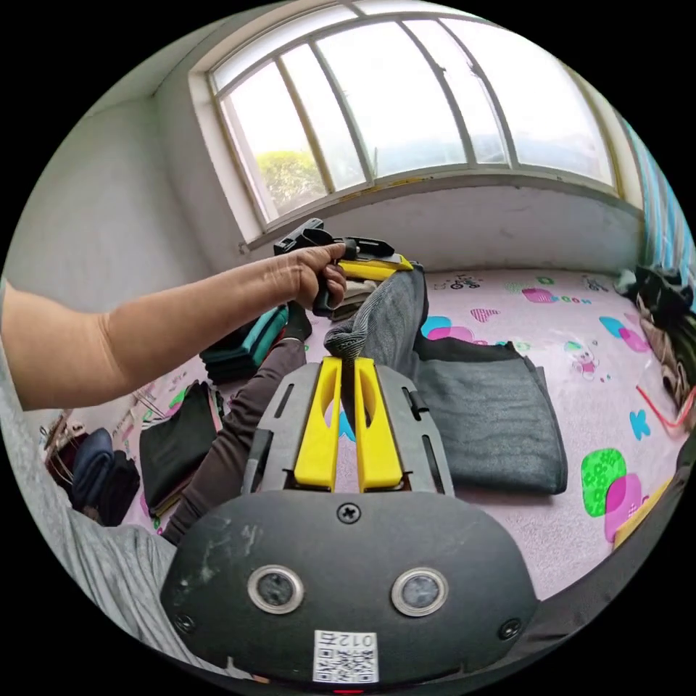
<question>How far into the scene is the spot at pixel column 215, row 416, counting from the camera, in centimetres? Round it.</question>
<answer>71 centimetres</answer>
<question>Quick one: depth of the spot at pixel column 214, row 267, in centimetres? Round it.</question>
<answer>155 centimetres</answer>
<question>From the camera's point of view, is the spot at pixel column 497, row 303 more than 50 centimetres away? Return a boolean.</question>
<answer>True</answer>
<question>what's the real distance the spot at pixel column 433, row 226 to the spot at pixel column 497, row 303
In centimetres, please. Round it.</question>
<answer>62 centimetres</answer>
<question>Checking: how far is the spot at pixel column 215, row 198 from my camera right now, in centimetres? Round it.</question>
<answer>108 centimetres</answer>
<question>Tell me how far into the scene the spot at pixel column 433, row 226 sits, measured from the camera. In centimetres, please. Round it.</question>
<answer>104 centimetres</answer>
